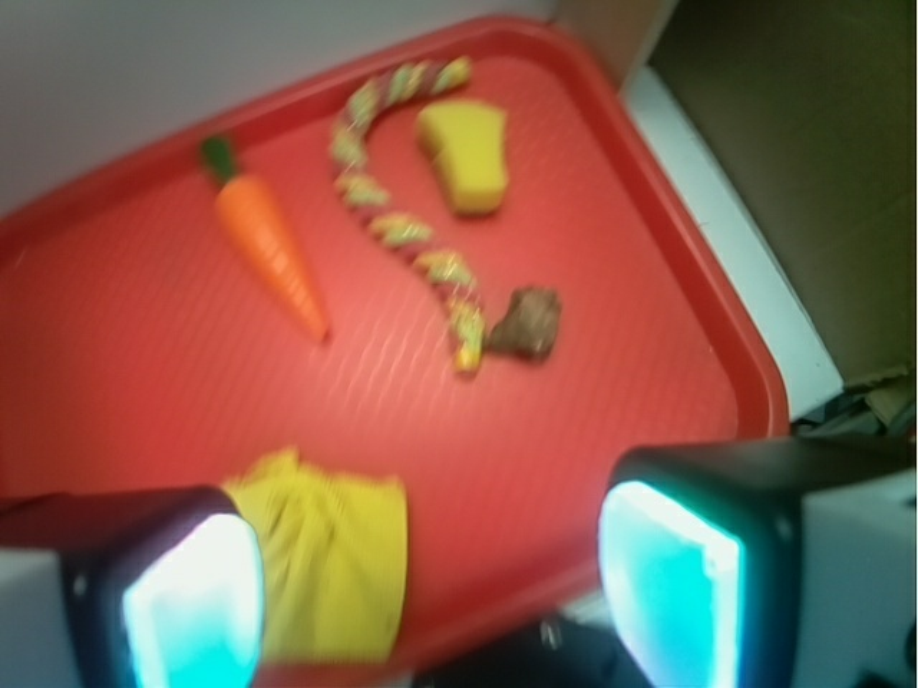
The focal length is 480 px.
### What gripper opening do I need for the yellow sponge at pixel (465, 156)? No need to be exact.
Just about 0.04 m.

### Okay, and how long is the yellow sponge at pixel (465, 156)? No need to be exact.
Approximately 0.06 m.

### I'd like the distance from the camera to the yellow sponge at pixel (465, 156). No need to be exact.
Around 0.24 m.

